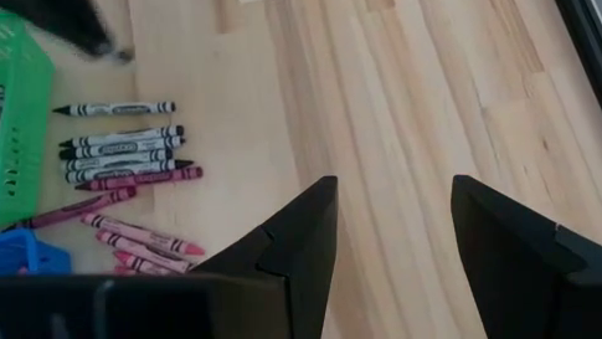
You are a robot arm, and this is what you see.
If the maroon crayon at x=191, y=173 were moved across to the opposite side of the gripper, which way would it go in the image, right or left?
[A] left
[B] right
[B]
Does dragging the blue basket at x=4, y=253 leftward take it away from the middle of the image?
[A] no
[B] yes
[B]
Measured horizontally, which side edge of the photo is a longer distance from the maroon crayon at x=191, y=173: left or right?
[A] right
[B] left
[A]
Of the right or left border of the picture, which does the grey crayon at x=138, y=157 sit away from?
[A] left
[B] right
[B]
